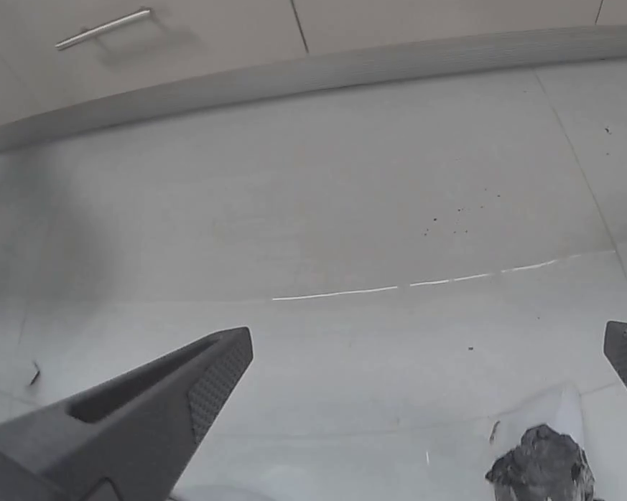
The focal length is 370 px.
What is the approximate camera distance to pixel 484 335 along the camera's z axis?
1.157 ft

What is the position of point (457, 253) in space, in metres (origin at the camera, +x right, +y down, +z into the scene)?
(0.155, 0.008, 0.394)

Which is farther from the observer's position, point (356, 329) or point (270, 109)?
point (270, 109)

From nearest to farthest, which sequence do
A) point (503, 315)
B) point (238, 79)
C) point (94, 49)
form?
point (503, 315) → point (94, 49) → point (238, 79)

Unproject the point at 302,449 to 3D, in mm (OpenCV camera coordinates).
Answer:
(-18, 195, 366)

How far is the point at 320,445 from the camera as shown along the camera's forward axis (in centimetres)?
36.3

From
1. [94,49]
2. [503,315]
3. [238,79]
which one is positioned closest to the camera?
[503,315]

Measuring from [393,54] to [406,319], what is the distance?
1.161 feet

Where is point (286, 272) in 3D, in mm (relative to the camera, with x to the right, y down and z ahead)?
(-31, 25, 445)

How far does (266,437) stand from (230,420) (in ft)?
0.14

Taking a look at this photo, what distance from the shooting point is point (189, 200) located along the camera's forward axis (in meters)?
0.53

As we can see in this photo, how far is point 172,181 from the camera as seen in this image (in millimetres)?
557

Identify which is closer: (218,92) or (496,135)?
(496,135)

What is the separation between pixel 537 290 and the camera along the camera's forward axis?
1.148 ft

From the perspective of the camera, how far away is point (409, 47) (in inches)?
17.70

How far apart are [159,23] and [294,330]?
38.3 centimetres

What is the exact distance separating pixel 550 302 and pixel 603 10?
369mm

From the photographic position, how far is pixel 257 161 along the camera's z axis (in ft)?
1.73

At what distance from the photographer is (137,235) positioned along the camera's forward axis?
53.1cm

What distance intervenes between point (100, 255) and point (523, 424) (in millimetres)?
562

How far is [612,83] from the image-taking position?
1.329 feet

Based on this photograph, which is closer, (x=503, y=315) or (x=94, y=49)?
(x=503, y=315)

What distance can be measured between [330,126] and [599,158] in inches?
14.86
